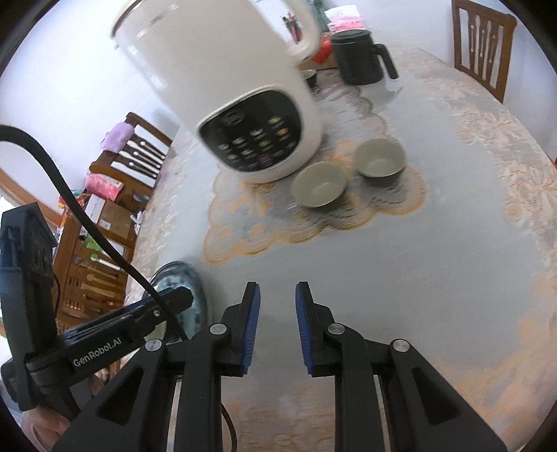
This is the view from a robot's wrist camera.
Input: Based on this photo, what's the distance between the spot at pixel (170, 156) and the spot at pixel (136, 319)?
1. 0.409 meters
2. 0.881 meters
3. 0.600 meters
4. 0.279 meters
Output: 3.
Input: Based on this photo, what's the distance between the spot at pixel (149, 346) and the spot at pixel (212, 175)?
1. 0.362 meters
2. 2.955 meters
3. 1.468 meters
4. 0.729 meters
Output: 1.
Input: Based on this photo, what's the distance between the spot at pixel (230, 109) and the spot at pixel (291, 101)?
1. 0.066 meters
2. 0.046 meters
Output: 1.
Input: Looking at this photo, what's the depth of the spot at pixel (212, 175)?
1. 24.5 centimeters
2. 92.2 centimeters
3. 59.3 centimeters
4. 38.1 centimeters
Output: 4.
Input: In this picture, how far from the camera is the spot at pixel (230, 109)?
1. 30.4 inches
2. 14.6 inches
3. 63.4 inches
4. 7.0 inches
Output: 4.
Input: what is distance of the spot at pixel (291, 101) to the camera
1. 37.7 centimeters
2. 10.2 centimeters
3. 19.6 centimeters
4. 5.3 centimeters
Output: 3.
